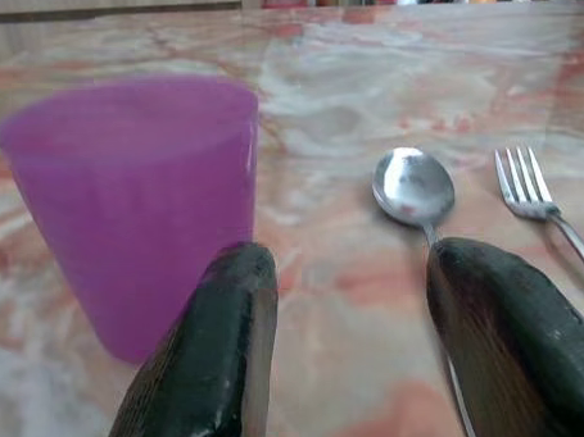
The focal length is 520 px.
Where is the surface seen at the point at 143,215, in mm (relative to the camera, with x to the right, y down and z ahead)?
(-39, -1, 135)

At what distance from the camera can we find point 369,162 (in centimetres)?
31.5

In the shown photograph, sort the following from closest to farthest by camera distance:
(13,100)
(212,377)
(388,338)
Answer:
1. (212,377)
2. (388,338)
3. (13,100)

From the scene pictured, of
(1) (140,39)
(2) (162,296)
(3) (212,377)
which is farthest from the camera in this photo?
(1) (140,39)

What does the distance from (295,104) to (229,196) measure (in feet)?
0.932

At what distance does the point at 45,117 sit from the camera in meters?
0.164

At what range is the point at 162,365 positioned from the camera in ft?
0.215

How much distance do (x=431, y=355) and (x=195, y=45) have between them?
0.563 m

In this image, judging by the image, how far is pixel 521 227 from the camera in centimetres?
24.3

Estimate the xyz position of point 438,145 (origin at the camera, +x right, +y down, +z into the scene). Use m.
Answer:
(0.094, -0.047, 0.332)

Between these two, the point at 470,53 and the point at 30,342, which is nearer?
the point at 30,342

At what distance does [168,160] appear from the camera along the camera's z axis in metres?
0.129

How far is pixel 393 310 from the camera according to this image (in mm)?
197

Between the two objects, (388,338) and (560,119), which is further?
(560,119)

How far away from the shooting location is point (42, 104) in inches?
6.59

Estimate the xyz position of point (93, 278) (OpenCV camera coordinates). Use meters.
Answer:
(-0.059, 0.018, 0.152)

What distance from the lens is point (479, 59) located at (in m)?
0.522

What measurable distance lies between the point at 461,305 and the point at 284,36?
634mm

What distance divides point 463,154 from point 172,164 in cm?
23.3

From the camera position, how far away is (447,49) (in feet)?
1.859

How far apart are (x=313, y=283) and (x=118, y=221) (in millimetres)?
98

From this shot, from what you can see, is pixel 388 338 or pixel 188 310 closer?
pixel 188 310

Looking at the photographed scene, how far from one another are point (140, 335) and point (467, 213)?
167mm
